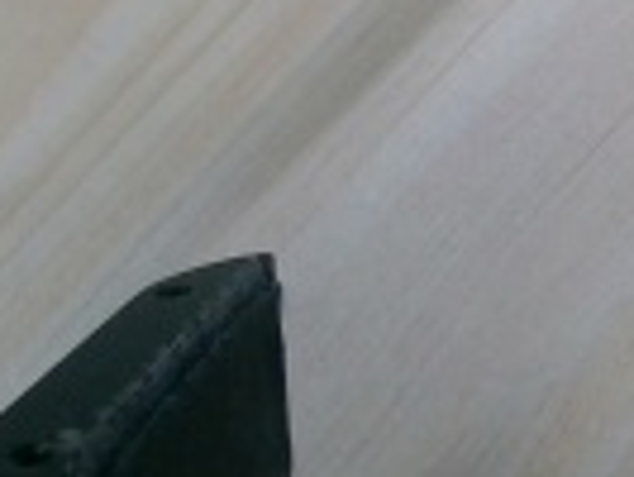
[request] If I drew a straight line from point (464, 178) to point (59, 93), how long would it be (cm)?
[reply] 6.0
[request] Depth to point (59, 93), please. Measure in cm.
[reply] 16.5
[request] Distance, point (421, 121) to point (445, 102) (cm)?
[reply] 0.5
